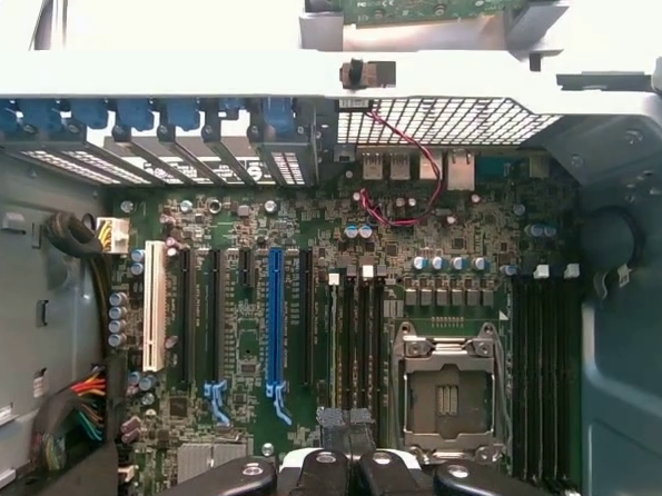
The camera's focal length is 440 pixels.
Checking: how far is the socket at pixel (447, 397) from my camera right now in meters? 0.295 meters
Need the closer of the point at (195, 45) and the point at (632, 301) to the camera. the point at (632, 301)
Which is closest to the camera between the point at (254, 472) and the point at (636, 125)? the point at (254, 472)
